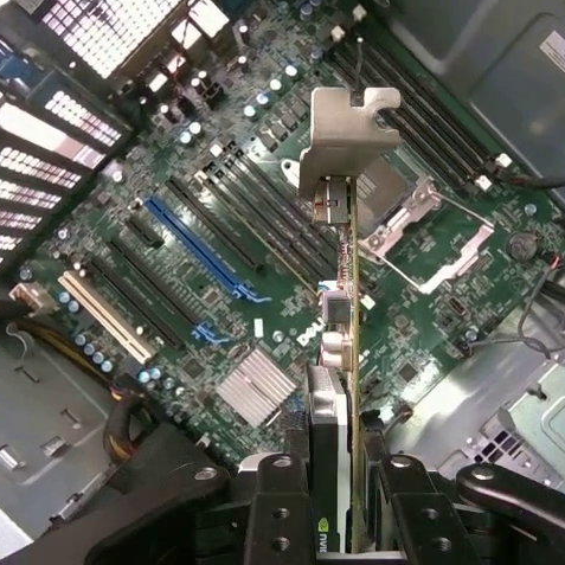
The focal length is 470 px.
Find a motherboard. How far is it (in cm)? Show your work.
Position in the image: (186, 274)
Opposite edges: (144, 97), (431, 391)
Size in pixels = sqrt((431 - 144)**2 + (391 - 97)**2) = 411 px
Real size ~ 29.7 cm
Depth = focal length * real size / size in pixels = 470 * 29.7 / 411 = 34.0 cm
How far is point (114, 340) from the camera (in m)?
0.34
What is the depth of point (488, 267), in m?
0.34
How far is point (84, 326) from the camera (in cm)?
34.0
